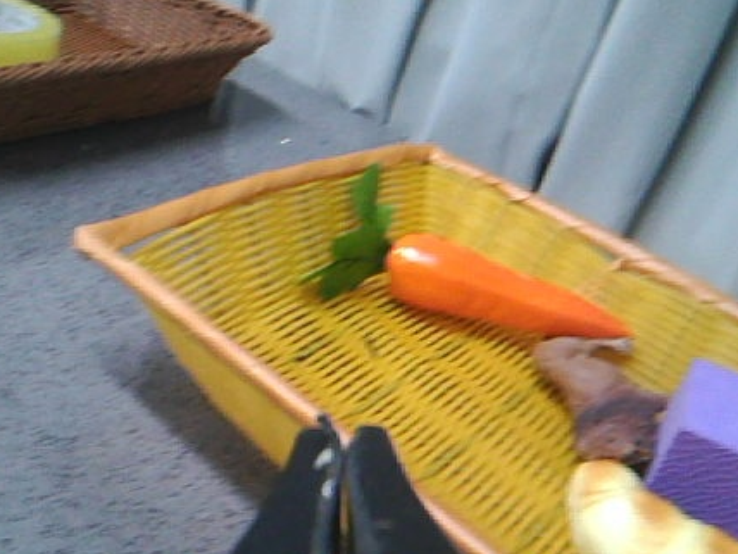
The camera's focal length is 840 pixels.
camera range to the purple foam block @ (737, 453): 35 centimetres
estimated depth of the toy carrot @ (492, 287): 47 centimetres
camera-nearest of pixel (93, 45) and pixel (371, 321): pixel (371, 321)
